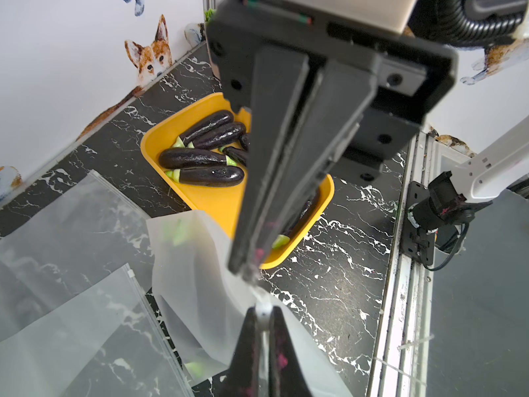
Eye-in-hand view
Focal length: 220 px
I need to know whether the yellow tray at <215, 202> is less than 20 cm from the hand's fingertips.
No.
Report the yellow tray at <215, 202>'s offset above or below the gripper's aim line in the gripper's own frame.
Down: 13.5 cm.
